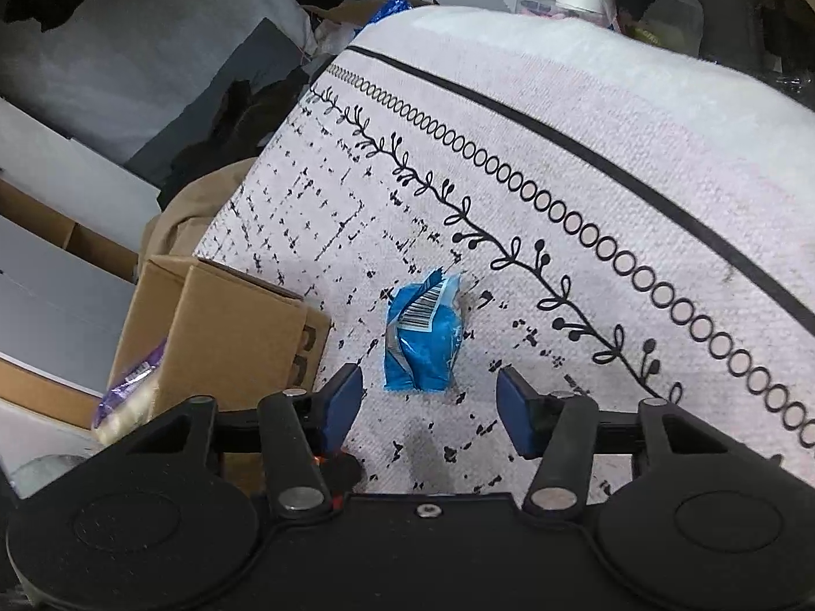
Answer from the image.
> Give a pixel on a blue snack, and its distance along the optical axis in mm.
(424,338), 185 mm
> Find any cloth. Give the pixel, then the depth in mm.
(619,167), 177 mm
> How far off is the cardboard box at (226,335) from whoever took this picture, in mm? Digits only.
193
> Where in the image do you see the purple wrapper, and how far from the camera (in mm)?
(131,387), 250 mm
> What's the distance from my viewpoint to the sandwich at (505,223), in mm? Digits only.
sandwich not found
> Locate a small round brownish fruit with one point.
no small round brownish fruit visible
